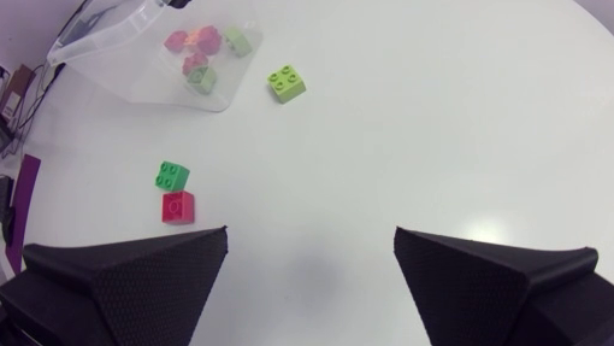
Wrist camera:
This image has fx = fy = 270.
Input: i need the depth for the red brick at (178,207)
(Unit: centimeters)
Output: 27 centimeters
Input: Is the surface at (83,151) nearer to the camera than the surface at (514,194), or the other way round?
Output: The surface at (514,194)
Input: Distance, the red brick at (178,207) to the surface at (83,151), in centimeters?
Output: 33 centimeters
Input: camera to the surface at (387,166) distance pls
(Unit: centimeters)
Output: 25 centimeters
Input: i need the depth for the surface at (111,50)
(Unit: centimeters)
Output: 20 centimeters
Input: What is the distance between the camera and the surface at (182,207), in centimeters?
Output: 27 centimeters
